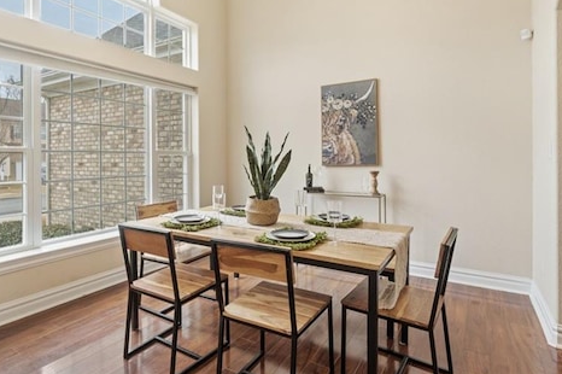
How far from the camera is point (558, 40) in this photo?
2.29 m

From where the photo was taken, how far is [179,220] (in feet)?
8.08

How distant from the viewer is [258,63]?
448 centimetres

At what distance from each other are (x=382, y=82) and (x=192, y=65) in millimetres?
2373

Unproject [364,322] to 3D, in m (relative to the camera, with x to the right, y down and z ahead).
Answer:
(0.63, 1.02, 2.72)

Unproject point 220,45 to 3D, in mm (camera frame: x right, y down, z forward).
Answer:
(-869, -2006, 4590)

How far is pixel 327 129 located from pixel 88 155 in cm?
261

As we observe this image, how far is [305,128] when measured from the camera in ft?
13.8

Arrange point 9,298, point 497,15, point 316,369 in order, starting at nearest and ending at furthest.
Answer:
point 316,369, point 9,298, point 497,15

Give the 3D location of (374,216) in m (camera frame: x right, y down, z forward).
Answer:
(1.03, 0.32, 3.91)

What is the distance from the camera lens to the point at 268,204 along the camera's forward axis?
2.42 m

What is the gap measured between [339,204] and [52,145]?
2571 mm

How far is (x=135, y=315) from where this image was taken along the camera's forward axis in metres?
2.50

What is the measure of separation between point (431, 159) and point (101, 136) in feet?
11.1

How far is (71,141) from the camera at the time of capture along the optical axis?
305 centimetres

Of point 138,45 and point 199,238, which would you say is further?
point 138,45

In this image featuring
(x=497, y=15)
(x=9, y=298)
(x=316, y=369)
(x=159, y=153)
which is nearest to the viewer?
(x=316, y=369)

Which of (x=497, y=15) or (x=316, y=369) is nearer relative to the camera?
(x=316, y=369)

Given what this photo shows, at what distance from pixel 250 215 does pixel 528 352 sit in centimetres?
199

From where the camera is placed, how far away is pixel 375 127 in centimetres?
379

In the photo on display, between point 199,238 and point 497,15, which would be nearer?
point 199,238

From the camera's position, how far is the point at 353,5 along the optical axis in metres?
3.82

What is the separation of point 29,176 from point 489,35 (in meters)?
4.33
